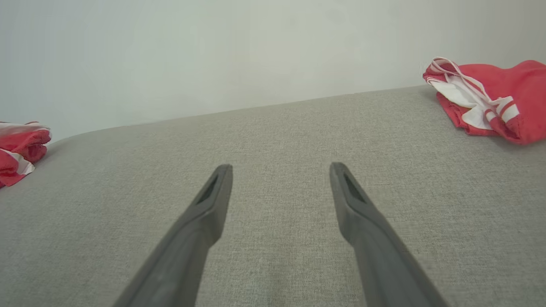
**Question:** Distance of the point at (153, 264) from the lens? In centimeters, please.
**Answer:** Roughly 6.5 centimeters.

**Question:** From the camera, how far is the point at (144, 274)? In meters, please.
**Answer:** I'd say 0.062 meters.

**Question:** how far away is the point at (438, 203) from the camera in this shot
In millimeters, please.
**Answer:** Looks like 177 millimeters.

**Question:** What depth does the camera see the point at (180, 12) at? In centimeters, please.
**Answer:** That's 55.4 centimeters.

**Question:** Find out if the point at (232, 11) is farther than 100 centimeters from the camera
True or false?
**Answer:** false

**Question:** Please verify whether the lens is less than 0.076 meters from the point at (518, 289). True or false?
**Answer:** false

